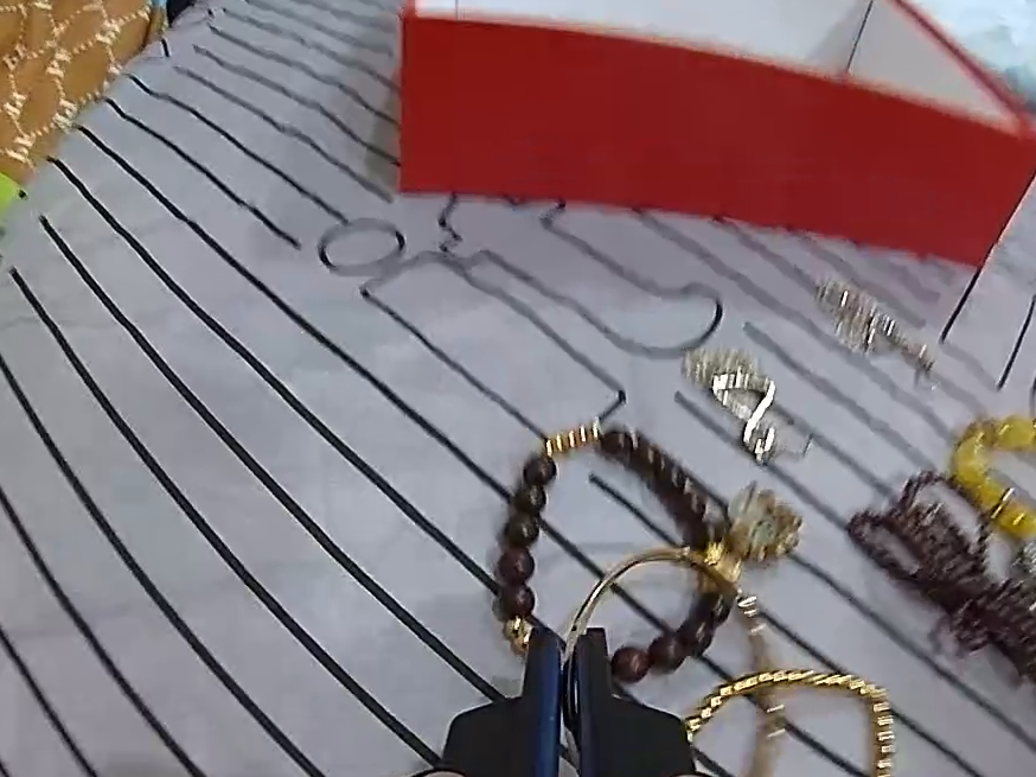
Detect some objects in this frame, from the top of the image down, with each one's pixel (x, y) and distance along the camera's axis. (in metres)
1. silver hair clip: [859, 322]; 0.227 m
2. silver hair clip: [746, 392]; 0.201 m

